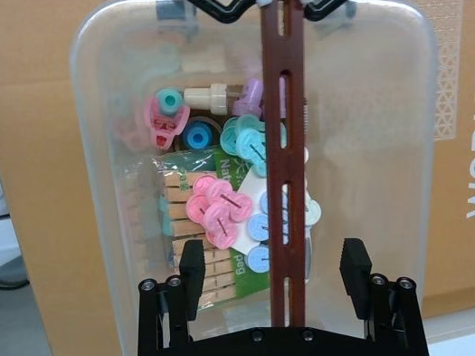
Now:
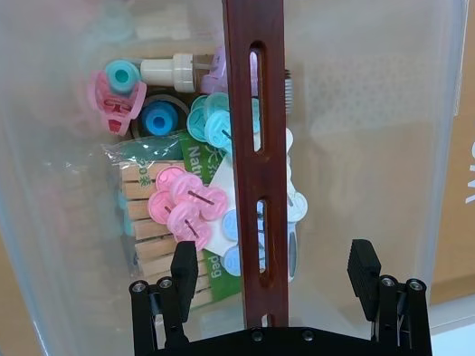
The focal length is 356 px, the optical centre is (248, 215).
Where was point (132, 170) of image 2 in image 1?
[174, 177]
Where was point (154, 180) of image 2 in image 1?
[191, 186]
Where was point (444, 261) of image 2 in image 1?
[449, 271]
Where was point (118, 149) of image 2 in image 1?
[163, 159]
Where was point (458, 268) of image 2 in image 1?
[463, 279]
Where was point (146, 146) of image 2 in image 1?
[186, 157]
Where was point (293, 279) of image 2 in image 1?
[308, 281]
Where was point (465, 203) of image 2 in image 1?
[466, 218]
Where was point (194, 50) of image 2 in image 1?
[228, 81]
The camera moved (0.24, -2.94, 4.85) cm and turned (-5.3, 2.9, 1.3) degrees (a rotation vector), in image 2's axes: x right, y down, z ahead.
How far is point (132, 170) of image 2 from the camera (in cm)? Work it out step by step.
In image 1: (174, 177)
Lens distortion: small
Without the rotation = (174, 177) rotated by (5.3, -2.9, -1.3) degrees = (153, 145)
Disparity in y = 145 - 170 = -25 px
Pixels from centre = 145 - 215 = -70 px
Depth = (focal length × move down - pixels from centre × move ahead) / disparity = (356 × (-2.94) - (-70) × 4.85) / (-25) = (-1046.64 - (-339.5)) / (-25) = -707.14 / (-25) = 28.3 cm
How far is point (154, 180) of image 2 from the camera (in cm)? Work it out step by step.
In image 1: (191, 186)
Lens distortion: small
Without the rotation = (191, 186) rotated by (5.3, -2.9, -1.3) degrees = (171, 154)
Disparity in y = 154 - 180 = -26 px
Pixels from centre = 154 - 215 = -61 px
Depth = (focal length × move down - pixels from centre × move ahead) / disparity = (356 × (-2.94) - (-61) × 4.85) / (-26) = (-1046.64 - (-295.85)) / (-26) = -750.79 / (-26) = 28.9 cm
